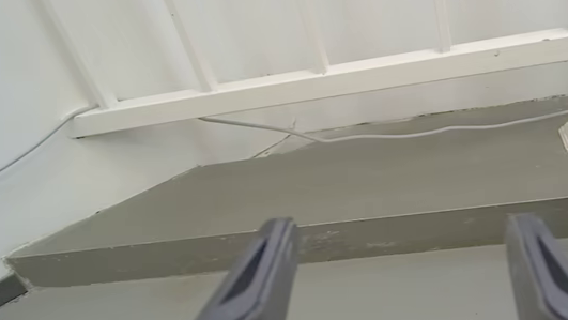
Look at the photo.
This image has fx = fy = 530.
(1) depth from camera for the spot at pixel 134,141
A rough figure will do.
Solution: 1.06 metres
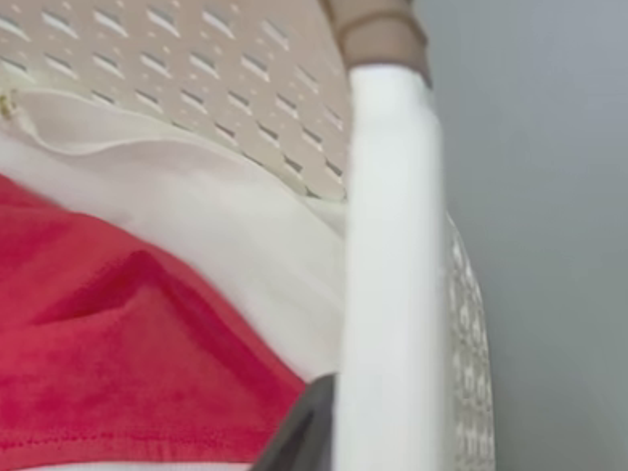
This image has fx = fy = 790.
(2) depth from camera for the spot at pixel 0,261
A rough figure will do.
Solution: 0.19 metres
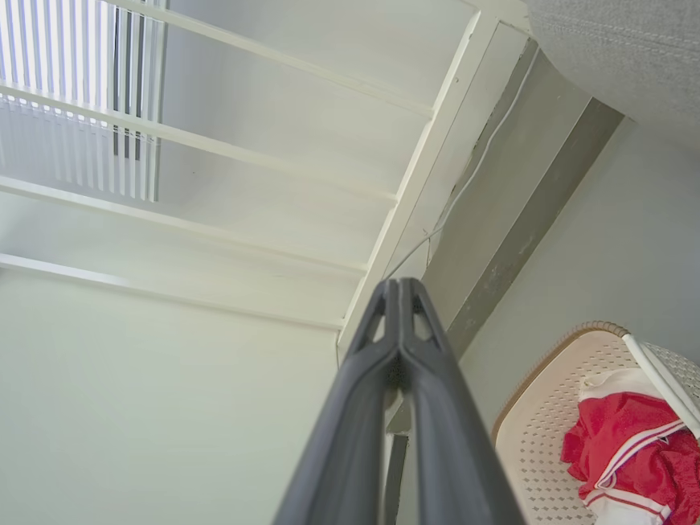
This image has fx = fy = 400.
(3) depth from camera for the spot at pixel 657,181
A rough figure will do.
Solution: 0.51 metres
